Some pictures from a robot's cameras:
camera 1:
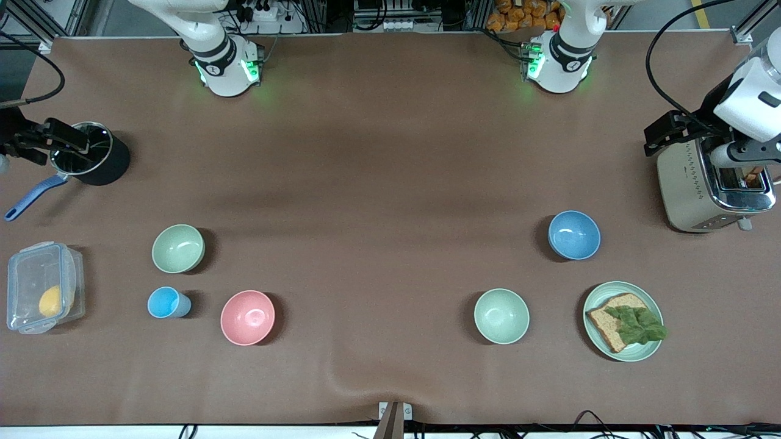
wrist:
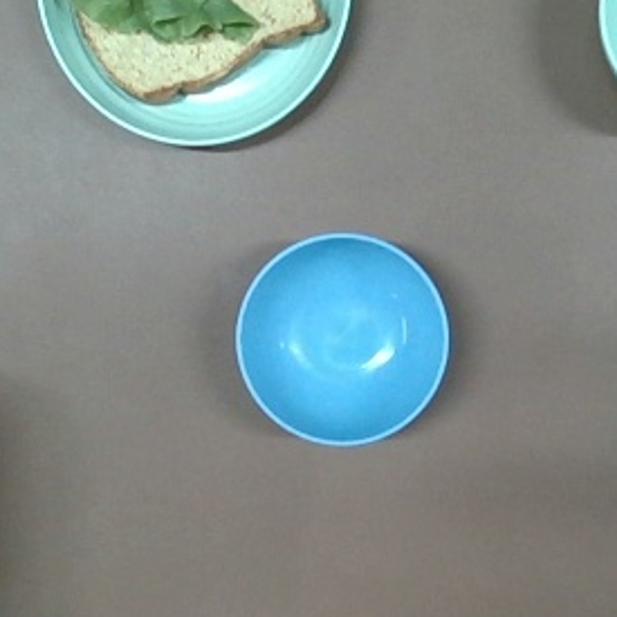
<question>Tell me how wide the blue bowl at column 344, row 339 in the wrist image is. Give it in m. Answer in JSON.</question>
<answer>{"answer_m": 0.141}</answer>
